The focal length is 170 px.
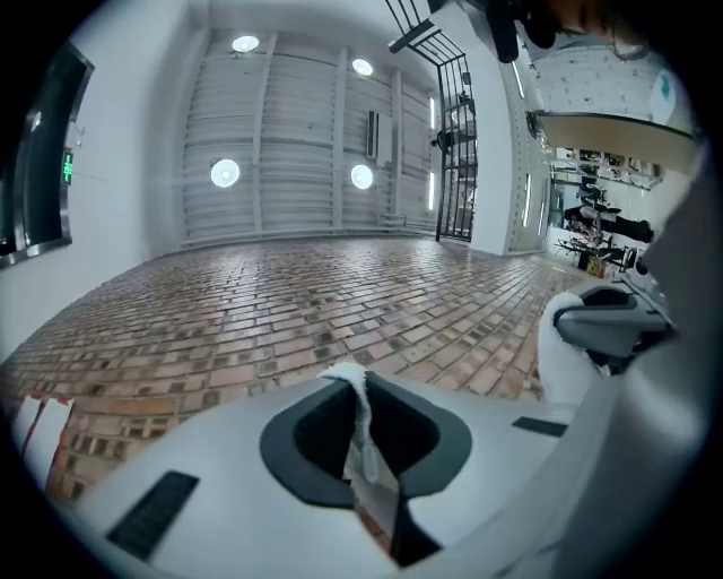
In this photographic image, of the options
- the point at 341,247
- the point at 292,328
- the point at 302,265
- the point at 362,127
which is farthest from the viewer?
the point at 362,127

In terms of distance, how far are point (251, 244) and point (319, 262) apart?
6.015ft

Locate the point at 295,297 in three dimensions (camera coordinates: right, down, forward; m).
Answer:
(-0.290, 0.057, 0.741)

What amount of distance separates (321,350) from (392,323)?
26.2 cm

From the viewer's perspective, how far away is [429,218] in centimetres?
535.1

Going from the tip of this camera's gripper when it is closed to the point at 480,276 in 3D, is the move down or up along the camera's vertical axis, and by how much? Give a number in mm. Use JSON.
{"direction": "up", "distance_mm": 122}

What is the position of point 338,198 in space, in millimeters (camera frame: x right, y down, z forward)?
(-539, -2209, 4035)

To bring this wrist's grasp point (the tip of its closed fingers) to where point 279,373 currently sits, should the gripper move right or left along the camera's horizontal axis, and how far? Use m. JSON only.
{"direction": "left", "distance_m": 0.199}

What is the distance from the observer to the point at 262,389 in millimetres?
310

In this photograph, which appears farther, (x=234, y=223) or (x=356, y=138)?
(x=356, y=138)

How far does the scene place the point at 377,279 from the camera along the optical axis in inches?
39.67

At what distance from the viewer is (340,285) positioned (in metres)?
0.902

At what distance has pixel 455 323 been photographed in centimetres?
57.9

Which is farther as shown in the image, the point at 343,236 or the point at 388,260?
the point at 343,236

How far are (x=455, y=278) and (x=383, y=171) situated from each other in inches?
184.08

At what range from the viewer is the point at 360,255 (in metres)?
1.714

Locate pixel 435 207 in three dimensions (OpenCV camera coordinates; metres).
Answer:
(2.554, -2.622, 5.166)

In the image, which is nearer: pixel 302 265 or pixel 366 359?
pixel 366 359

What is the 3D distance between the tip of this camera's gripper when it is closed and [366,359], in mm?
342

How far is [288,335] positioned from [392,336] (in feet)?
1.065

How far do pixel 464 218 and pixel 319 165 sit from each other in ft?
11.687

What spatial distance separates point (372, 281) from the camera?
98.1 centimetres

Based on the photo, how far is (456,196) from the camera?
299.3cm

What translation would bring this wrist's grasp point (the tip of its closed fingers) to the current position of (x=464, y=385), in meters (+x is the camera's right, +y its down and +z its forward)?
(0.242, 0.184, 0.223)

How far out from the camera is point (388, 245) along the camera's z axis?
7.893 feet

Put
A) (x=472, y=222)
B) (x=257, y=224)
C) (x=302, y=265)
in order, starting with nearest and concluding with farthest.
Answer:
(x=302, y=265) < (x=472, y=222) < (x=257, y=224)

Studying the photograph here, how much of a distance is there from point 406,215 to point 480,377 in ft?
17.955
